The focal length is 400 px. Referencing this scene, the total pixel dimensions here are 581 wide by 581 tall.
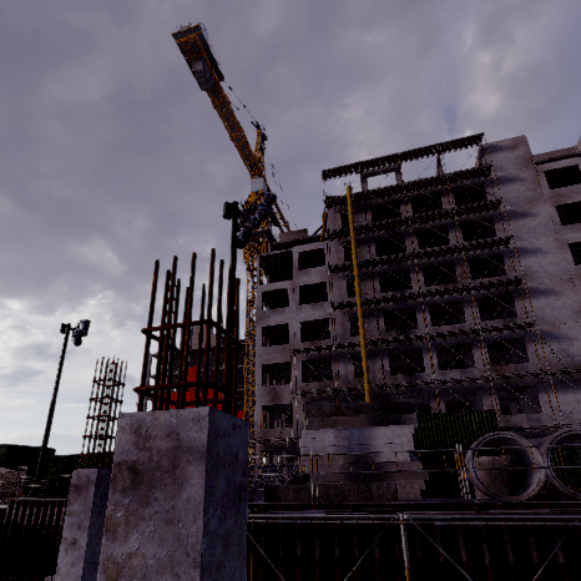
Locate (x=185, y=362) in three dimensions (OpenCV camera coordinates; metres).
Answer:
(-0.66, 0.46, 2.45)

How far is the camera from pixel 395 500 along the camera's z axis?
36.0 ft

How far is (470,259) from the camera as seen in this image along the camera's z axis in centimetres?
3762

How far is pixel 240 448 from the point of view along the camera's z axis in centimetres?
250

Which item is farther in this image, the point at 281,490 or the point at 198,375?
the point at 281,490

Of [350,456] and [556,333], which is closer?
[350,456]

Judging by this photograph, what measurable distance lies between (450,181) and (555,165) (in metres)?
9.17

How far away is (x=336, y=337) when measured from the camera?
122ft

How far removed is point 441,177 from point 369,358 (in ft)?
63.2

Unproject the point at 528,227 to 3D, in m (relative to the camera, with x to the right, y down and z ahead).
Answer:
(21.38, -5.48, 37.23)

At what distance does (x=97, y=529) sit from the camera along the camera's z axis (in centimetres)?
734

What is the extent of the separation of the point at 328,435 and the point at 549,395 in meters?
24.8

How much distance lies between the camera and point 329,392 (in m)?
34.7

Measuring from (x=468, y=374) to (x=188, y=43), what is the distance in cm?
4622

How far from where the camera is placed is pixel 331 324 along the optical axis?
3830 cm

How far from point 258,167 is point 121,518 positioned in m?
65.4

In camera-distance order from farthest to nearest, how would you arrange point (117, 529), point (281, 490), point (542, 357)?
point (542, 357), point (281, 490), point (117, 529)

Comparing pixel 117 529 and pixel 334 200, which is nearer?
pixel 117 529

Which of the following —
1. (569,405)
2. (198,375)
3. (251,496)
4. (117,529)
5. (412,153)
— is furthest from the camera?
(412,153)

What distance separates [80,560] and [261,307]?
34565 millimetres

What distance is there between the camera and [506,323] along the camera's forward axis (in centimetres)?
3394

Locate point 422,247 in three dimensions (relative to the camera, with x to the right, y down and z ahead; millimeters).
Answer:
(14073, -4399, 43789)

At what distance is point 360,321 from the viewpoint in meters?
35.0
